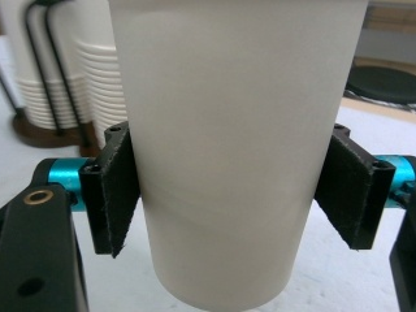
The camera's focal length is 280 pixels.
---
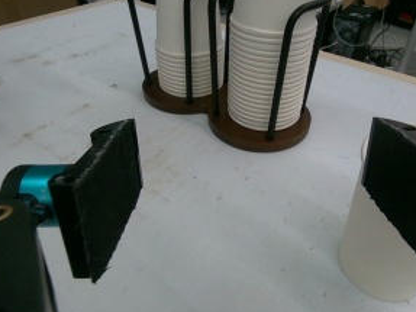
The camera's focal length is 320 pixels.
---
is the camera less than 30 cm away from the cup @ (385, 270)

Yes

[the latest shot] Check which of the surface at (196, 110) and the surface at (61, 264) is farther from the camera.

surface at (196, 110)

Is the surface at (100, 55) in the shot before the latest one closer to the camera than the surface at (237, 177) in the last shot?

Yes

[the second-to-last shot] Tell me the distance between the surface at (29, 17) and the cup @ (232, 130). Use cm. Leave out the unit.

22.6

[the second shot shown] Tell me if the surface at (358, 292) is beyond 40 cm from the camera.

No

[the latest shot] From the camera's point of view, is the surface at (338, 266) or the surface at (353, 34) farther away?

surface at (353, 34)

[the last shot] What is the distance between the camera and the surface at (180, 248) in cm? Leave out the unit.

21.9

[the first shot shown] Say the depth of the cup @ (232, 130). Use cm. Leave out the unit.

6.5

